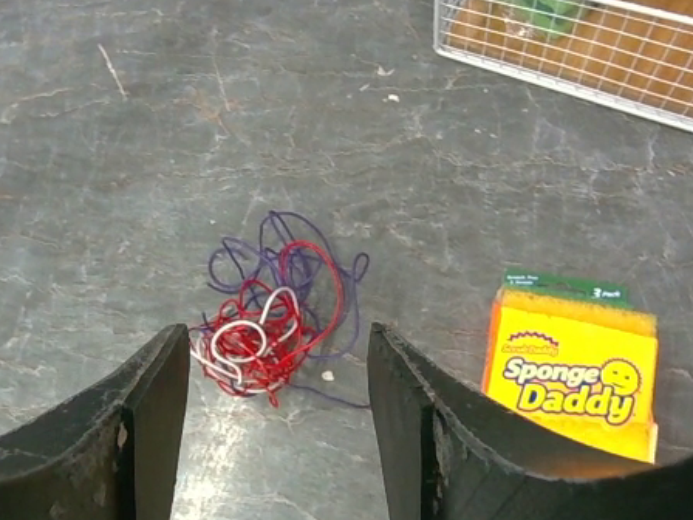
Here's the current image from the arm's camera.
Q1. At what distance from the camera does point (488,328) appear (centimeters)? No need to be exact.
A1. Looking through the camera, point (488,328) is about 37 centimeters away.

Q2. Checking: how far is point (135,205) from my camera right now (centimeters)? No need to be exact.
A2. Looking through the camera, point (135,205) is about 43 centimeters away.

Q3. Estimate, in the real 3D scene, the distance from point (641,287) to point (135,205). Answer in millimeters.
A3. In the real scene, point (641,287) and point (135,205) are separated by 335 millimeters, point to point.

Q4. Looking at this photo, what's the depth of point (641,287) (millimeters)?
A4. From the viewpoint of this photo, point (641,287) is 369 millimeters away.

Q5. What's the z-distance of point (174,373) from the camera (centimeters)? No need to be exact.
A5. In camera coordinates, point (174,373) has a depth of 13 centimeters.

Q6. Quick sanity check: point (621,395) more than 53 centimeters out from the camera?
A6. no

